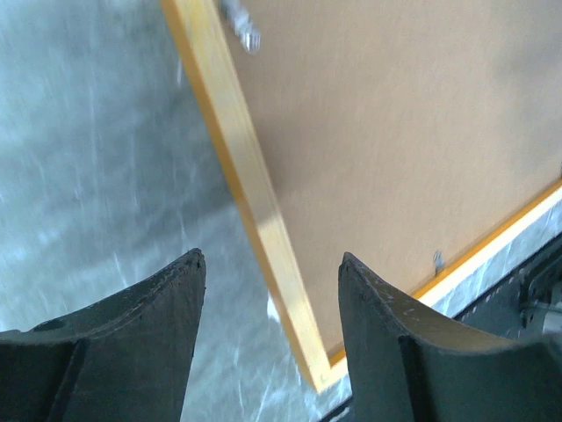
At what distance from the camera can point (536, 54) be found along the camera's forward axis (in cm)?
28.3

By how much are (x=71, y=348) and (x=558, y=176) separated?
430 mm

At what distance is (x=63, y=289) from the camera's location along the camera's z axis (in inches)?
6.47

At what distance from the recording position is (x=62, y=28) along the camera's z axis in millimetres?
140

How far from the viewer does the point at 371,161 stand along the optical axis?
22.9 centimetres

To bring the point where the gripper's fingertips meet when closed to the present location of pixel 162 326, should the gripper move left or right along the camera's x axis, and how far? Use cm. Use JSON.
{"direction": "left", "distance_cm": 2.7}

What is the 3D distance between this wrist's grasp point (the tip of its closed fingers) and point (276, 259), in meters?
0.053

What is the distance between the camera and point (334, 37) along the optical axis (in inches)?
7.54

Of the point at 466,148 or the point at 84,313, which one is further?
the point at 466,148

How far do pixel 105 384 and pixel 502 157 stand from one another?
32.0cm

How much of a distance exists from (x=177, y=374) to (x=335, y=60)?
162 millimetres

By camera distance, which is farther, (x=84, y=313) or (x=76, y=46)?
(x=76, y=46)

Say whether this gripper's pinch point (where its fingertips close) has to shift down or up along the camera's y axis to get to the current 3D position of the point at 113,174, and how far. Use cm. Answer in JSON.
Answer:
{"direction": "up", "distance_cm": 3.4}

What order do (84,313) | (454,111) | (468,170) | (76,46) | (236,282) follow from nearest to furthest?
1. (84,313)
2. (76,46)
3. (236,282)
4. (454,111)
5. (468,170)

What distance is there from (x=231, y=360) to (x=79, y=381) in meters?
0.172

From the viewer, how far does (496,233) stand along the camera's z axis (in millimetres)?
324

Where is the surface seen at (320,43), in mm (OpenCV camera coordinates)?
(20, -83, 189)

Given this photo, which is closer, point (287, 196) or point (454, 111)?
point (287, 196)

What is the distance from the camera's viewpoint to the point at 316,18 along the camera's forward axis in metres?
0.184

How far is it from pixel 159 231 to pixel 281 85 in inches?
3.58

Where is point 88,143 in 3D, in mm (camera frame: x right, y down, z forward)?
(-78, -27, 154)

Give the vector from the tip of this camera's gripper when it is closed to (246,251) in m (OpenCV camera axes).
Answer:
(-0.015, 0.003, 0.058)

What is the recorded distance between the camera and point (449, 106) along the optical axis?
249 millimetres

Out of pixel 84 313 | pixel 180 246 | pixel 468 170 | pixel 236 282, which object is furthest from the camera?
pixel 468 170

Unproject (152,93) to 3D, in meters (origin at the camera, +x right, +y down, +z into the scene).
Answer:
(-0.054, -0.050, 0.161)

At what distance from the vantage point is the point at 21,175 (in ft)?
0.478

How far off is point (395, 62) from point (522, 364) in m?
0.208
